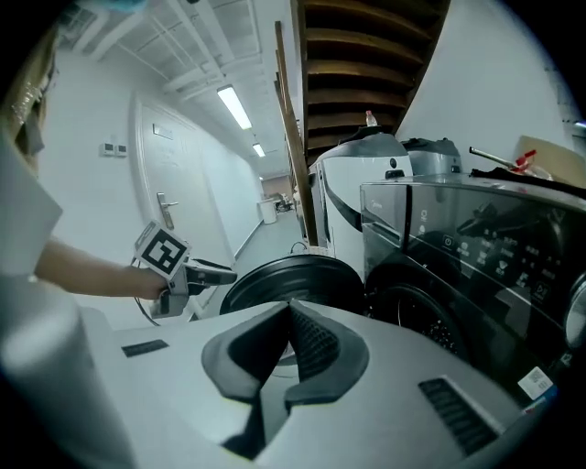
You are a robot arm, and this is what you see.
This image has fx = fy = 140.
Prompt: From this vantage point, how far off is point x=275, y=192?
A. 6.64 meters
B. 10.05 meters
C. 15.23 meters
D. 4.38 meters
Response: D

Prompt: From this vantage point, how far off is point x=370, y=229?
A. 0.74 meters
B. 0.18 meters
C. 0.09 meters
D. 0.36 meters
Response: D

Prompt: From this vantage point, how far off is point x=324, y=128?
A. 4.67 meters
B. 0.64 meters
C. 2.40 meters
D. 1.24 meters
Response: D

Prompt: From this vantage point, how far off is point x=232, y=140?
A. 5.06 meters
B. 2.84 meters
Response: B

Prompt: From this vantage point, how far off is point x=309, y=199?
A. 0.37 meters
B. 0.61 meters
C. 1.66 meters
D. 1.01 meters
Response: C

Prompt: From this vantage point, how far off is point x=210, y=169?
A. 1.84 meters
B. 3.82 meters
Response: A

Prompt: Depth of point x=274, y=241 from the viewer?
A. 1.22 meters
B. 2.62 meters
C. 0.57 meters
Response: B

Prompt: Measure how far point x=275, y=192 and point x=370, y=229 are from each other.
A. 2.11 meters
B. 4.28 meters
C. 8.66 meters
Response: B

